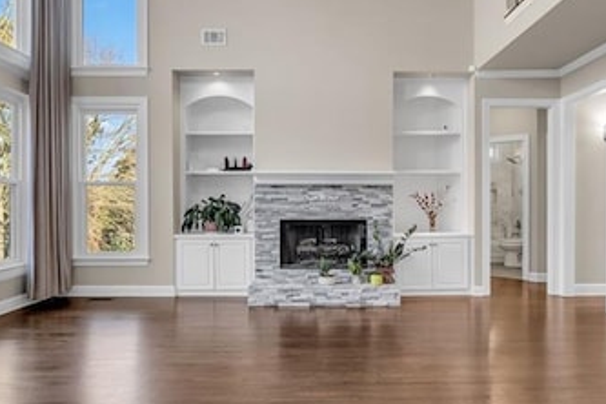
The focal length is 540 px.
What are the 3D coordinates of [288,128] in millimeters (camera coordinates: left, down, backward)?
(182, -944, -6823)

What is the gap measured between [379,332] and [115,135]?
424 cm

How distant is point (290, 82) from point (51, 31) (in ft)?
9.42

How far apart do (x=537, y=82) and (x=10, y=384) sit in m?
6.52

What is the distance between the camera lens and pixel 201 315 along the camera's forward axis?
5716 mm

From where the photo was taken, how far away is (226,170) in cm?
720

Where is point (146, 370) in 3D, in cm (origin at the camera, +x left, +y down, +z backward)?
(110, 118, -383)

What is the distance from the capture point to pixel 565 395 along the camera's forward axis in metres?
3.24

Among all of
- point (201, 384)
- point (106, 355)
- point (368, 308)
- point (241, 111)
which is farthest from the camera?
point (241, 111)

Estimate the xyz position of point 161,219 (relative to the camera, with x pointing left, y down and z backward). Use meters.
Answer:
(1.80, 0.21, -6.89)

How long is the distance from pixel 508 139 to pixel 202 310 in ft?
17.8

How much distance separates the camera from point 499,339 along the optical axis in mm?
4606

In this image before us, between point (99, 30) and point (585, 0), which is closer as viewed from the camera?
point (585, 0)

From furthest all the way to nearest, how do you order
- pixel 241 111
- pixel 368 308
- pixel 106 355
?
1. pixel 241 111
2. pixel 368 308
3. pixel 106 355

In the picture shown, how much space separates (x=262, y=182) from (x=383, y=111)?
5.86 feet

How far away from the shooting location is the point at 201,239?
686 centimetres

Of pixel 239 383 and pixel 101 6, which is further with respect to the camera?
pixel 101 6

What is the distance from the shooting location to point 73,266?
22.5ft

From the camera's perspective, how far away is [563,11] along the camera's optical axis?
15.0ft

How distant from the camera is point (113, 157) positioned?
6.96 metres

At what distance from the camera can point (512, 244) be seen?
349 inches

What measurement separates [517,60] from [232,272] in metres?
4.34

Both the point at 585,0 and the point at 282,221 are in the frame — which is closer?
the point at 585,0
